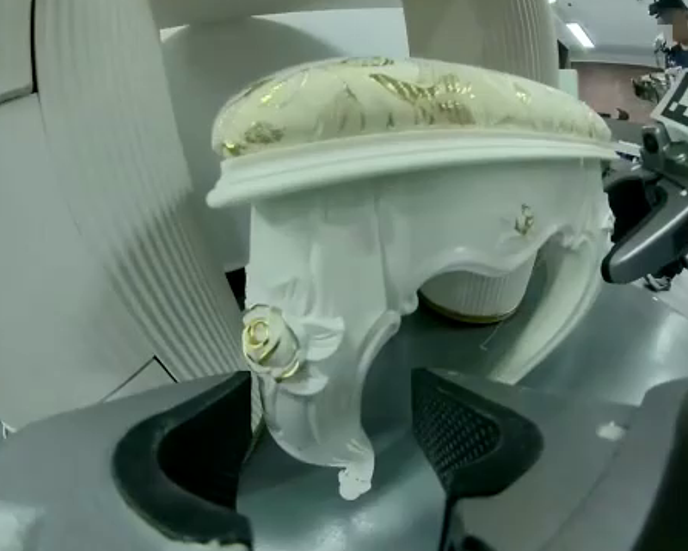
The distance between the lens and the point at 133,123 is 13 cm.
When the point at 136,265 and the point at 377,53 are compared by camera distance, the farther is the point at 377,53.
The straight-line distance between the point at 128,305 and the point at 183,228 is 11 cm.
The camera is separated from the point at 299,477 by 28 cm.
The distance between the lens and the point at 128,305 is 15 cm.
